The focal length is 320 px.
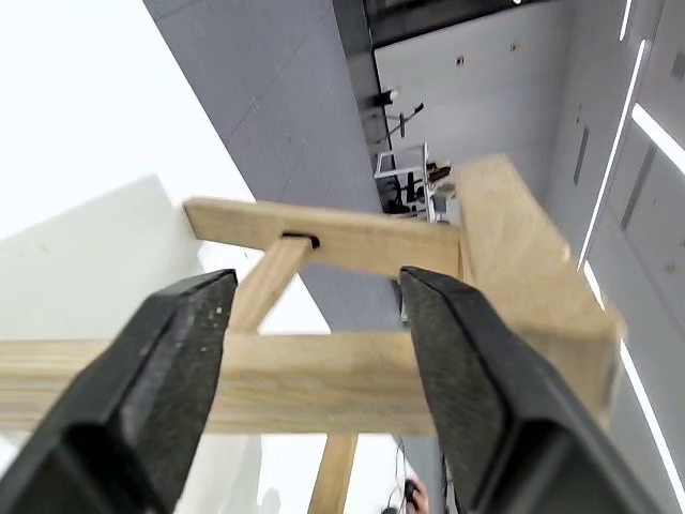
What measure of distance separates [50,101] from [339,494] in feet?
1.033

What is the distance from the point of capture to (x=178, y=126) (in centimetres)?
24.8

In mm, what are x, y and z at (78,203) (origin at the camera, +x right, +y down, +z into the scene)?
(-143, -36, 180)

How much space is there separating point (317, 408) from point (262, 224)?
15.9 cm

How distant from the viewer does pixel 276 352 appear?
9.1cm

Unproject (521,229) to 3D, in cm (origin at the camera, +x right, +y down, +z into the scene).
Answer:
(5.8, -1.2, 10.2)

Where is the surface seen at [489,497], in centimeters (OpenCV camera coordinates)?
(2.7, 4.1, 5.8)

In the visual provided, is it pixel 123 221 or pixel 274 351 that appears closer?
pixel 274 351

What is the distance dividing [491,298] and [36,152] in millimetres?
219

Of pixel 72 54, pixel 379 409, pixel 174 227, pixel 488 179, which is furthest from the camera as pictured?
pixel 174 227

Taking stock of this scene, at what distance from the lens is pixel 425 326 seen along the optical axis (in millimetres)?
81

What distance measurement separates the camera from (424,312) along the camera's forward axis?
0.083m

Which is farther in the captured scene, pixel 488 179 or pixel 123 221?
pixel 123 221

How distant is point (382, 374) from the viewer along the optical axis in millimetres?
83

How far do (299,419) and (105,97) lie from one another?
22.3cm

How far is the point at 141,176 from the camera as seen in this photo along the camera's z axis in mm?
216

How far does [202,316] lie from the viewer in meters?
0.079

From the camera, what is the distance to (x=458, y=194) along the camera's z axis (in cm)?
12.3

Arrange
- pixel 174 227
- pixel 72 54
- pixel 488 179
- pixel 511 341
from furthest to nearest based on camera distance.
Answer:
pixel 174 227
pixel 72 54
pixel 488 179
pixel 511 341

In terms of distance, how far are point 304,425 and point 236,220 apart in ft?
0.566

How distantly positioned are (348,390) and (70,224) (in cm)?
18.2

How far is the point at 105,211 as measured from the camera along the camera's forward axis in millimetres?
193
